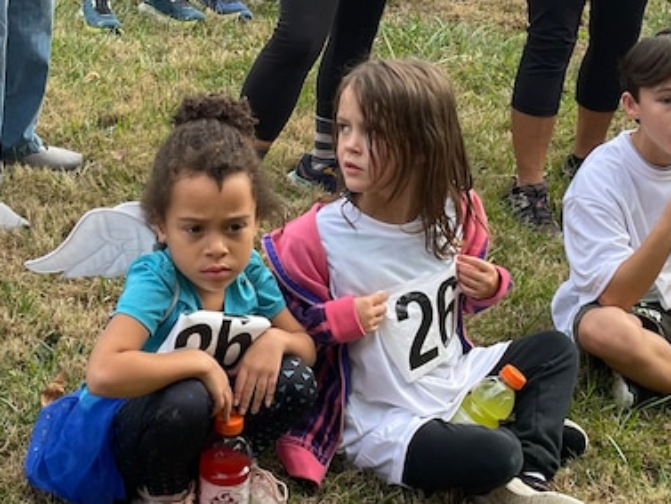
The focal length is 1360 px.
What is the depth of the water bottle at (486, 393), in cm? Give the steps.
Opposite edges: (507, 364), (476, 425)
Physical size ≈ 15.5 cm
Apparent size = √((507 - 476)² + (425 - 364)²) = 68 px
Depth = focal length × physical size / apparent size = 1360 × 15.5 / 68 = 310.0 cm
